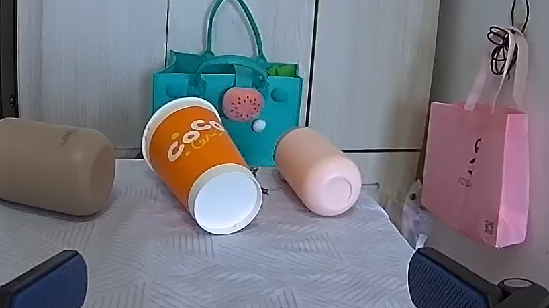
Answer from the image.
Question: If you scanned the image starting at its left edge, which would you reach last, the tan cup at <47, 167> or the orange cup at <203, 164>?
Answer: the orange cup

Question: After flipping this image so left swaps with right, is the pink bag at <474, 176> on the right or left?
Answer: left

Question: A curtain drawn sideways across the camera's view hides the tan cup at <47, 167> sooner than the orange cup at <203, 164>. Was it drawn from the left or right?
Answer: left

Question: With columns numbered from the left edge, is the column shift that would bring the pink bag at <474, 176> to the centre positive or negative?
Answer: negative

